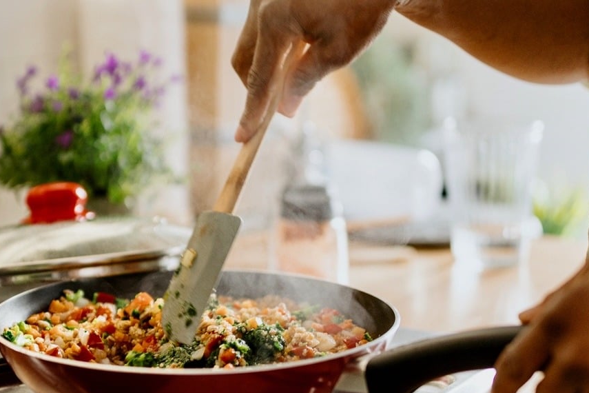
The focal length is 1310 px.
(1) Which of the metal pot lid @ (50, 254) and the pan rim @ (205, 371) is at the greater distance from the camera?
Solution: the metal pot lid
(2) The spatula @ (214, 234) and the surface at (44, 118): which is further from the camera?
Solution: the surface at (44, 118)
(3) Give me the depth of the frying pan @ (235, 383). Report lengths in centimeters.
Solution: 83 centimeters
